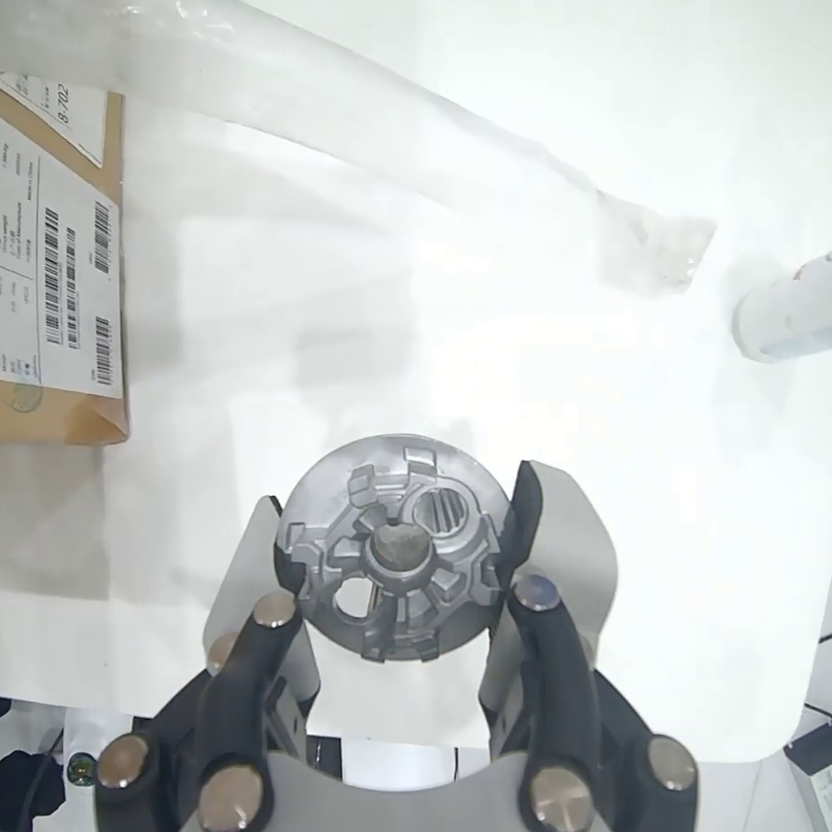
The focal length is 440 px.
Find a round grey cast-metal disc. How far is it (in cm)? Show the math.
Location: (399, 512)
Endpoints: (375, 659), (406, 435)
Size in the image = √((406 - 375)² + (659 - 435)²) = 226 px
Actual size ≈ 5.4 cm
Distance from the camera = focal length · actual size / size in the image = 440 · 5.4 / 226 = 10.5 cm
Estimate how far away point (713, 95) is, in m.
0.20
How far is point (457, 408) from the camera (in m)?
0.23
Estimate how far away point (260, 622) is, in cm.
8.4
